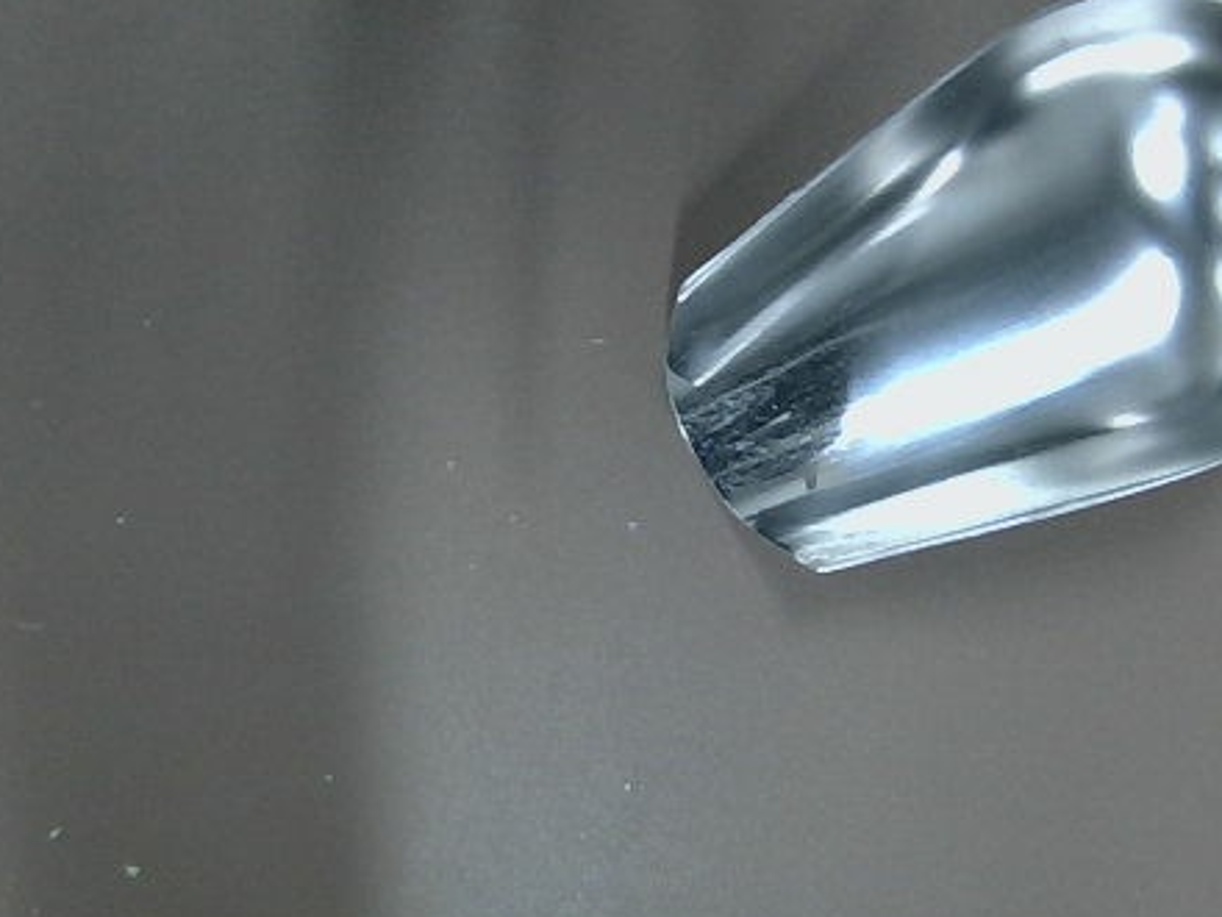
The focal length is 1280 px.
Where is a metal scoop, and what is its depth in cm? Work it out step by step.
Location: (1040, 276)
Edge pixels: (1069, 3), (1209, 468)
Size in pixels = √((1209 - 1069)² + (468 - 3)²) = 486 px
Real size ≈ 10.0 cm
Depth = focal length · real size / size in pixels = 1280 · 10.0 / 486 = 26.3 cm
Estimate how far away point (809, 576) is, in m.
0.306
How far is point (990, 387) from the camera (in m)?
0.279
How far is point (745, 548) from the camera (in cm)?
30.3
